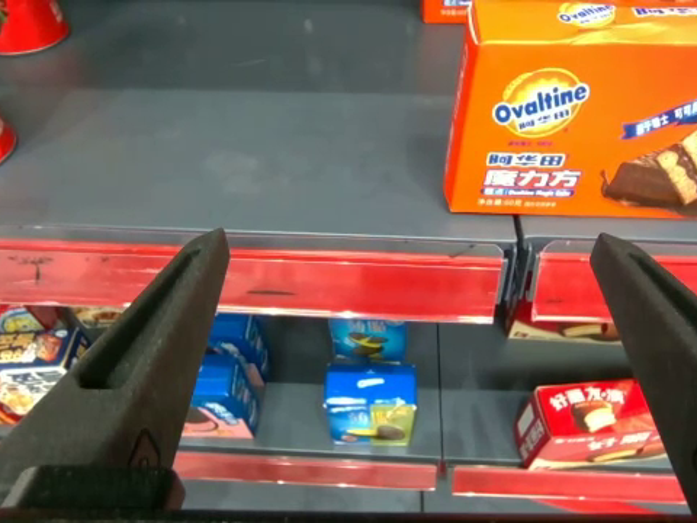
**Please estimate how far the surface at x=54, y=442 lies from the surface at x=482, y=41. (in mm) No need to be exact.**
194 mm

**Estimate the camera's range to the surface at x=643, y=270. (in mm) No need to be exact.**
104 mm

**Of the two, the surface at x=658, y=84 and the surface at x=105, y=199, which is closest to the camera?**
The surface at x=658, y=84

